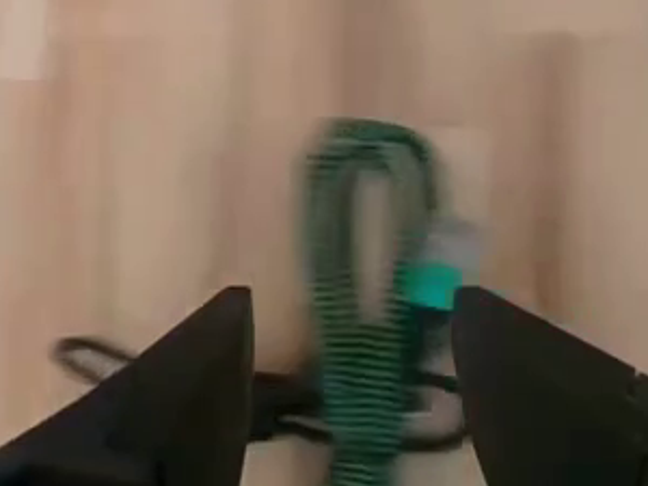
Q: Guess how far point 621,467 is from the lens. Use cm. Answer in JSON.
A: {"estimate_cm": 6.5}
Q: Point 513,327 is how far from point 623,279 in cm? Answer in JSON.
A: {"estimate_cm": 11.2}
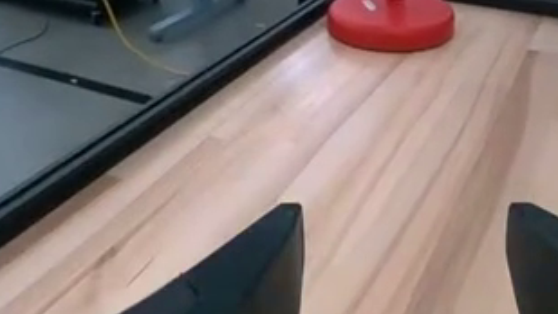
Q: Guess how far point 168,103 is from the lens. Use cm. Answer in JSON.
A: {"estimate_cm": 51.1}
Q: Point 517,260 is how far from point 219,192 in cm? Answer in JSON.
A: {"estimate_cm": 34.0}
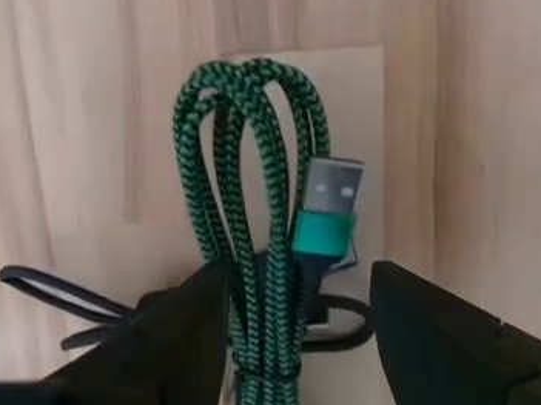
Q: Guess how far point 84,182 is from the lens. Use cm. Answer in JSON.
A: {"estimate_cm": 16.2}
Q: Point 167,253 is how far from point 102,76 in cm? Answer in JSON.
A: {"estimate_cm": 5.9}
